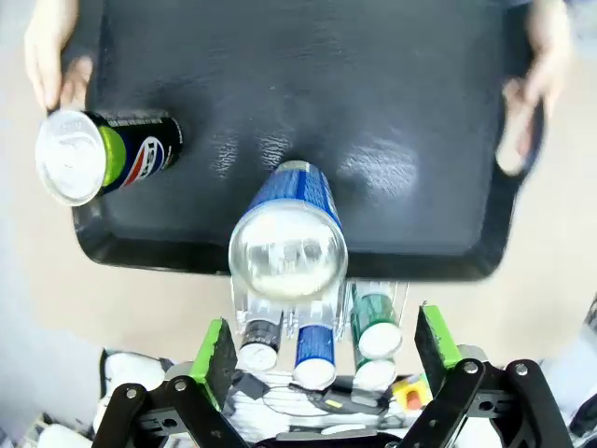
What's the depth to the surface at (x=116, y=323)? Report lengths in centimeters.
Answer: Close to 55.9 cm.
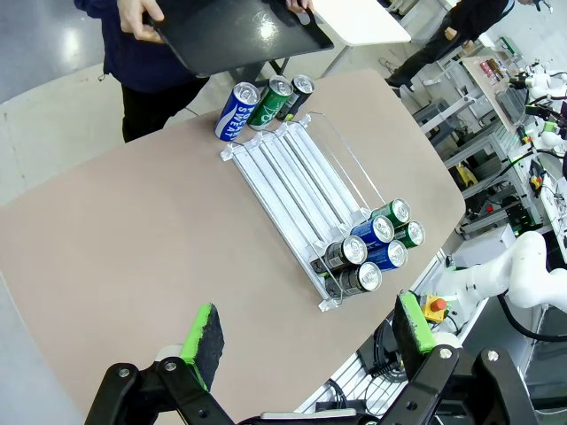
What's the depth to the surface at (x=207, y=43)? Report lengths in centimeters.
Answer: Close to 50.5 cm.
